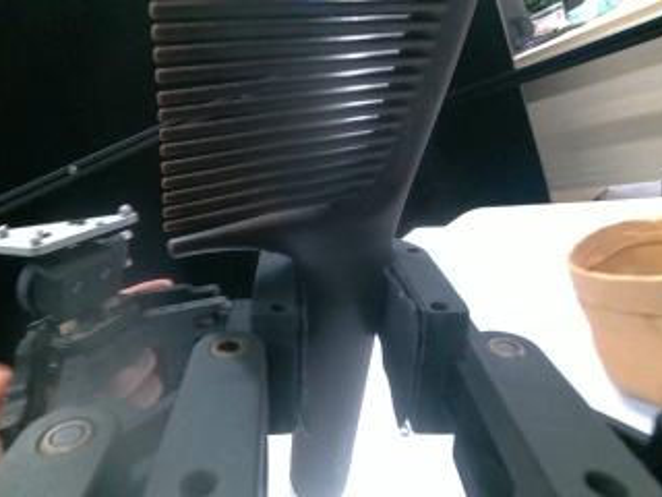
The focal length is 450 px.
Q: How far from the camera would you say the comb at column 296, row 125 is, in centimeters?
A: 7.6 centimeters
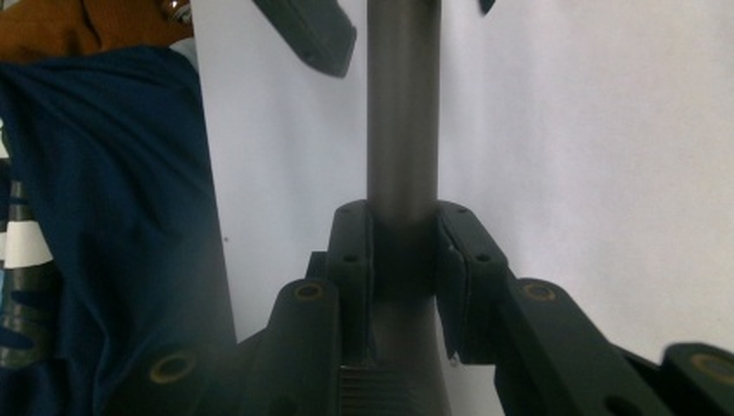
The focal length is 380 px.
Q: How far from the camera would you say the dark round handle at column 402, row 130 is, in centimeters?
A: 8.0 centimeters
